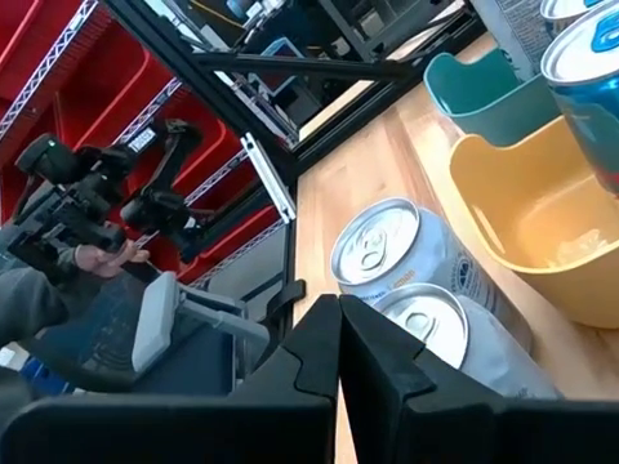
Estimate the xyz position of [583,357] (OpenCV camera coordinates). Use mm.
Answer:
(148, 68, 228)

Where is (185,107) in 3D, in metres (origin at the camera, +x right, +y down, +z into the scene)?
(-0.469, -0.468, 1.557)

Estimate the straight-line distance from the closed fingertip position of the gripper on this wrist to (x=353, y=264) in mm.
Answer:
106

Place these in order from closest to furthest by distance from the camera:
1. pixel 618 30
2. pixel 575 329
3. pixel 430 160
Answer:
pixel 618 30 → pixel 575 329 → pixel 430 160

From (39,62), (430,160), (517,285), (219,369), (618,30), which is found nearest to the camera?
(618,30)

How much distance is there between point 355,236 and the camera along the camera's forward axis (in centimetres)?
22.8

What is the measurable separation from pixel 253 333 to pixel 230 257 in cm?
89.6

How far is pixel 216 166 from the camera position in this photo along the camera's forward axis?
1673mm

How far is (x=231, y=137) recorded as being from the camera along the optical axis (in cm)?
160.2

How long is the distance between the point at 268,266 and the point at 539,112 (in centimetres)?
210.3

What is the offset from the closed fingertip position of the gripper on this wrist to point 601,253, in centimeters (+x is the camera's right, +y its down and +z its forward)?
(11.3, -1.1, 6.5)

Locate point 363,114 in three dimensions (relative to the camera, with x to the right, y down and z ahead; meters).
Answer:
(0.078, -0.173, 0.617)

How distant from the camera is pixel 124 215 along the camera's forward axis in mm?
702

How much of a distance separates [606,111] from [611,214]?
0.431 feet

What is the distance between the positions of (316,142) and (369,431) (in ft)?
2.016

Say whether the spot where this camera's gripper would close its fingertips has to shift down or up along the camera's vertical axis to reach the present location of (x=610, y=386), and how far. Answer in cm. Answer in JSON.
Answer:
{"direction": "down", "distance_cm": 5.8}

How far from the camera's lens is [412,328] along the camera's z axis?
0.162m

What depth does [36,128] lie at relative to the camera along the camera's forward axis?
1710 millimetres

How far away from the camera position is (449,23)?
1.949 ft

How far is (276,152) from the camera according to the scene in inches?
25.80

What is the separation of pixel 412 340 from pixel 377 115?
576 mm

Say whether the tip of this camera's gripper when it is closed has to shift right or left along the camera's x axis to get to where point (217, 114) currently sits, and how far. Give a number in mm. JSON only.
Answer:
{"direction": "left", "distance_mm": 142}

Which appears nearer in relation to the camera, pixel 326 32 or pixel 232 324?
pixel 232 324

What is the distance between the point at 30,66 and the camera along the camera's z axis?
57.70 inches

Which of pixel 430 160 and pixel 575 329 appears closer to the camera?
pixel 575 329

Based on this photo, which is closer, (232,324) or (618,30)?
(618,30)

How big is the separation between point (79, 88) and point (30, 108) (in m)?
0.204
